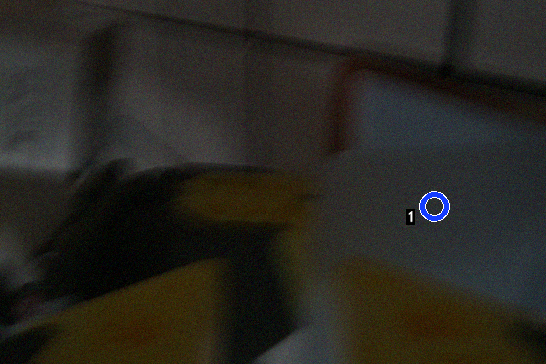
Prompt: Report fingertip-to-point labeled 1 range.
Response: 0.037 meters

